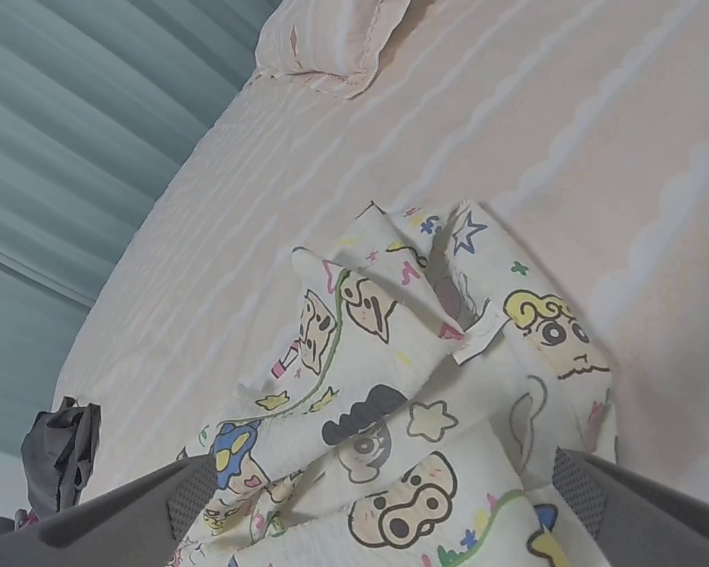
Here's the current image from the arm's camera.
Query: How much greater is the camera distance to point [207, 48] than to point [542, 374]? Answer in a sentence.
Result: I'd say 1130 mm.
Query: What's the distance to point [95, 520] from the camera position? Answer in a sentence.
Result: The camera is 49 mm from point [95, 520].
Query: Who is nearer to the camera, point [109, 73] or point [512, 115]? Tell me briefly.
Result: Point [512, 115], by the look of it.
